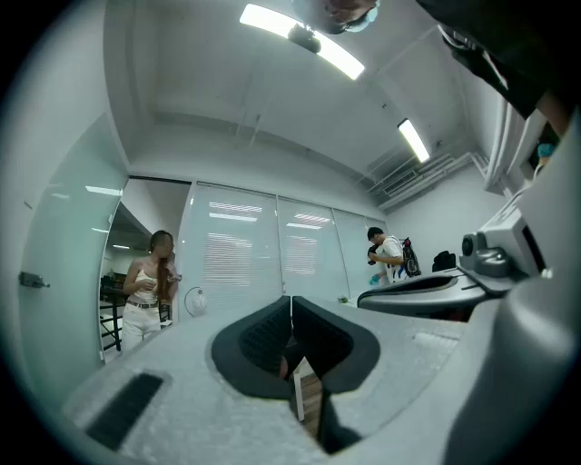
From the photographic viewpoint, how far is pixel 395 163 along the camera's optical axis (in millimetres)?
2446

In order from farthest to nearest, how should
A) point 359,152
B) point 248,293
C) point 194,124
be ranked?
point 359,152
point 194,124
point 248,293

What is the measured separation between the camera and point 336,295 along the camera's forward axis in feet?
5.689

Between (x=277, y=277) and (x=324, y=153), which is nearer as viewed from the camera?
(x=277, y=277)

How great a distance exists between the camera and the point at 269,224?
166.5 cm

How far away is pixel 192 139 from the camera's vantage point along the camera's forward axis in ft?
4.987

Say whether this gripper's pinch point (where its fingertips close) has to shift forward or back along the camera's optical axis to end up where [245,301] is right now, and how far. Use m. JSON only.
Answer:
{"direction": "forward", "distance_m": 1.130}

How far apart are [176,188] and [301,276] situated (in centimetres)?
193.9

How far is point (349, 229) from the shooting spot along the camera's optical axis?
2355 millimetres

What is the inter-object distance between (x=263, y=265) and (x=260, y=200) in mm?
830

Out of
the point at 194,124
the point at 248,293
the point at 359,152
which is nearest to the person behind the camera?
the point at 248,293

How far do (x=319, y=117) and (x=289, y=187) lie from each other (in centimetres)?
116.7

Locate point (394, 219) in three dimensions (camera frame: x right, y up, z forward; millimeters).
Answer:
(2652, 302, 3010)

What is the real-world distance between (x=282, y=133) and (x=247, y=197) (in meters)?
1.215

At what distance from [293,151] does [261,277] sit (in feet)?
7.434

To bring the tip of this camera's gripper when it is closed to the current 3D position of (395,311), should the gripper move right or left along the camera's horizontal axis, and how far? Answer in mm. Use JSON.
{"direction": "right", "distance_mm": 69}

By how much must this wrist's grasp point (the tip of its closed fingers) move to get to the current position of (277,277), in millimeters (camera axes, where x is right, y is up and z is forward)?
(-154, -462, 1361)

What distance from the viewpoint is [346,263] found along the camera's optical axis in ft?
6.640

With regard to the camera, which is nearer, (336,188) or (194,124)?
(194,124)

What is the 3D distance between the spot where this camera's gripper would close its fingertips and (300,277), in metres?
1.575

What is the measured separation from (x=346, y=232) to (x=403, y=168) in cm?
215.7

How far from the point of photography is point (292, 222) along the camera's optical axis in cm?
182.8

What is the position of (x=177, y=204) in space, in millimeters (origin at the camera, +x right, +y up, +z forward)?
(-1382, 323, 1385)

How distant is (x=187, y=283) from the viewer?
41.47 inches

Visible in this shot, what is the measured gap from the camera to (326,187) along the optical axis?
8.030 ft

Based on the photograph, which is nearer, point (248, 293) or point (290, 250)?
point (248, 293)

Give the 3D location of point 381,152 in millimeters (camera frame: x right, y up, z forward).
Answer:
(1794, 1558, 2188)
